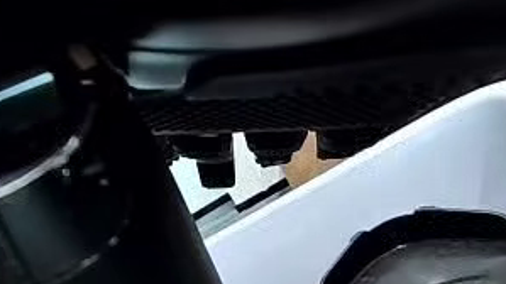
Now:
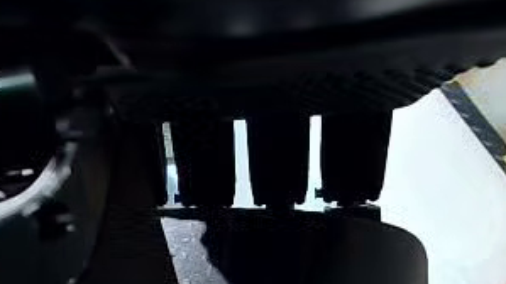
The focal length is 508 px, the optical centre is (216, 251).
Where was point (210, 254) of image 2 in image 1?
moved
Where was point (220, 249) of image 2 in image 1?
moved
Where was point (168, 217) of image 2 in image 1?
moved
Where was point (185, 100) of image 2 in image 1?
on the gripper
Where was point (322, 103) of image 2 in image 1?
on the gripper
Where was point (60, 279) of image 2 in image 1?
on the gripper
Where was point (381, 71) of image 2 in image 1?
on the gripper
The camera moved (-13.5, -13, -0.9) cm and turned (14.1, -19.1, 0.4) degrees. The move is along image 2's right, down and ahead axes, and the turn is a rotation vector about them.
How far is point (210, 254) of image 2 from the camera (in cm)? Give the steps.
In image 1: it moved, so can't triangulate
Depth by eye ≈ 11.0 cm
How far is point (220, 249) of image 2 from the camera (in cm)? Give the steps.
In image 1: it moved, so can't triangulate
Depth by eye ≈ 11.0 cm
